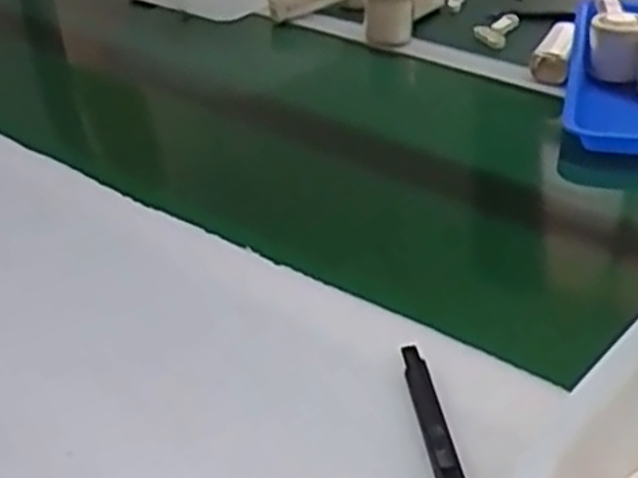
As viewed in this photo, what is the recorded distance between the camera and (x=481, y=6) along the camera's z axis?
117.7cm

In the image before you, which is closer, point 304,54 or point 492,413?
point 492,413

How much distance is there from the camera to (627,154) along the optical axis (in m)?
0.815

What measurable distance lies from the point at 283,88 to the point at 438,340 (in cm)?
64.3

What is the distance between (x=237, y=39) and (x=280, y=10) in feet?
0.267

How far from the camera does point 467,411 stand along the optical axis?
19.67 inches

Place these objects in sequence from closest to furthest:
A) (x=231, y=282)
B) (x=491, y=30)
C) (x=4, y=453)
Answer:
(x=4, y=453) → (x=231, y=282) → (x=491, y=30)

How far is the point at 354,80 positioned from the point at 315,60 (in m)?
0.062

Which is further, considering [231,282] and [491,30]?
[491,30]

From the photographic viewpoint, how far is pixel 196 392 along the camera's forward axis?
0.623 metres

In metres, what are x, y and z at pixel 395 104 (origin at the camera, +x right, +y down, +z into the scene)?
(0.094, -0.164, 1.076)

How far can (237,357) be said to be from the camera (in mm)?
639

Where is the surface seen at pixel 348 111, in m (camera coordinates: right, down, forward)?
(0.037, -0.158, 1.101)

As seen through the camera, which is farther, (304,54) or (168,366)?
(304,54)

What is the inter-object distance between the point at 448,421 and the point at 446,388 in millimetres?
37

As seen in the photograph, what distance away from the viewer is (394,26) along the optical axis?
3.347 feet

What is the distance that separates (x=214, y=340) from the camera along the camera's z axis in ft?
2.132

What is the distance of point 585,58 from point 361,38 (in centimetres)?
29.5

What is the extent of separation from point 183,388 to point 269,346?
0.066 m

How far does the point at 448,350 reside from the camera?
1.826ft

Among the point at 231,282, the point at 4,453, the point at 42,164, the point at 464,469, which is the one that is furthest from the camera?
the point at 42,164

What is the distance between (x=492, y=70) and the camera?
0.936 meters

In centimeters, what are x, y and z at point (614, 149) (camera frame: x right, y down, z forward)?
(27.8, -8.4, 81.6)
